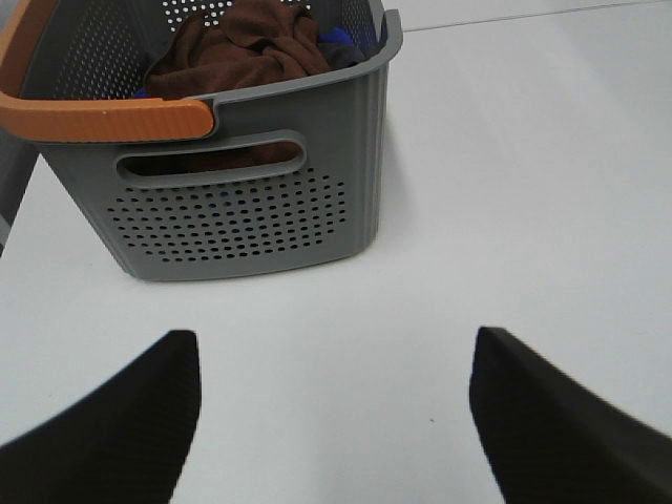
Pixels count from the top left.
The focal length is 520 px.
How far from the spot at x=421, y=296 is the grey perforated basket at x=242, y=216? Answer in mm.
160 millimetres
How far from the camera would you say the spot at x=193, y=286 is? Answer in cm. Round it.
45 centimetres
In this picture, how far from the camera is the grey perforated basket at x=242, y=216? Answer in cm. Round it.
38 centimetres
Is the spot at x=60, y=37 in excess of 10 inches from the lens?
yes
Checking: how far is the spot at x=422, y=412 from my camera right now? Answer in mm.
364 millimetres
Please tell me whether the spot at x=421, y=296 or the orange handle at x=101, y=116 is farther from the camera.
the spot at x=421, y=296
